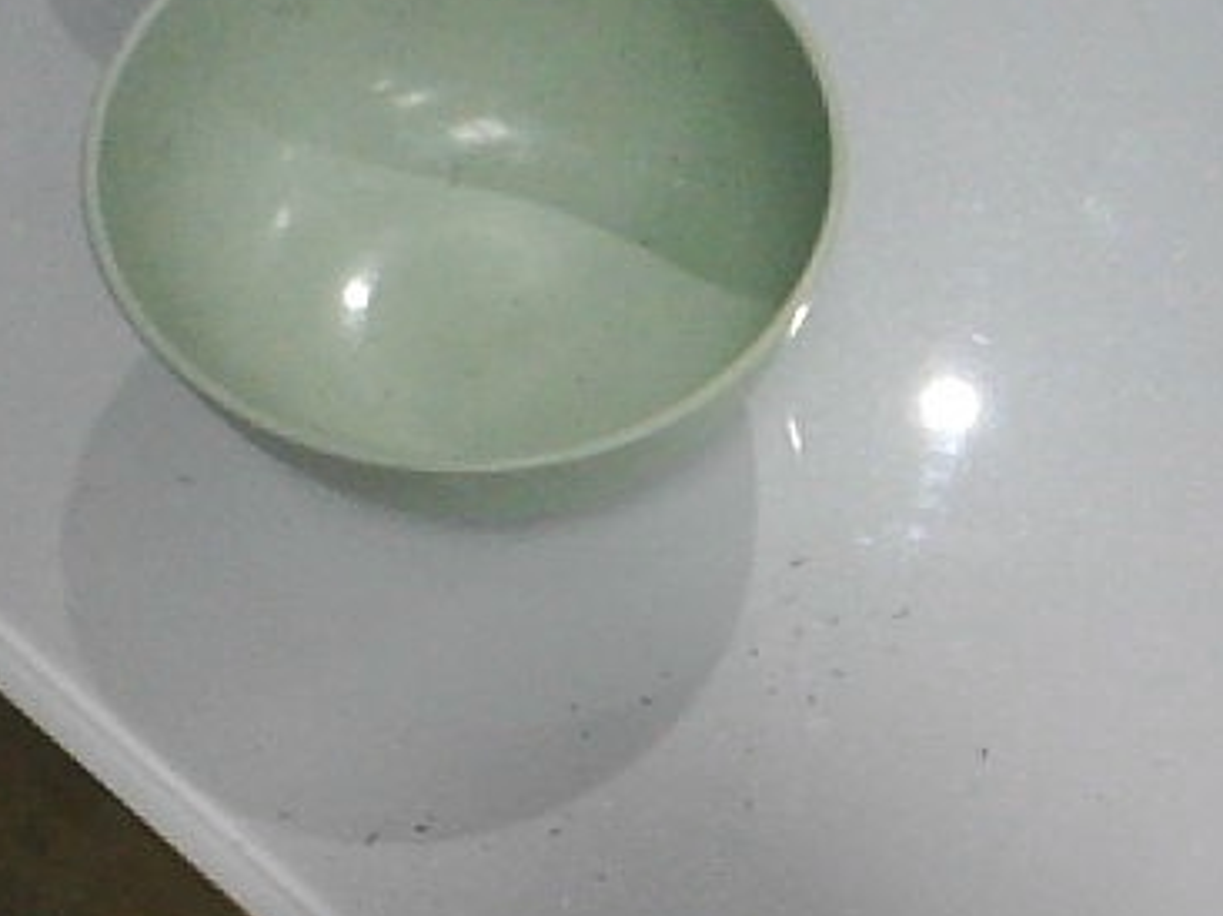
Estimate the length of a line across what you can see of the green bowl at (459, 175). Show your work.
Actual size ≈ 12.8 cm
Opposite edges: (85, 182), (833, 182)
Size in the image = 833 - 85 = 748 px
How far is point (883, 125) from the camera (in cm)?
37.7
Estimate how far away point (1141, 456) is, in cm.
34.6
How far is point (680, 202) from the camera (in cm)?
34.4
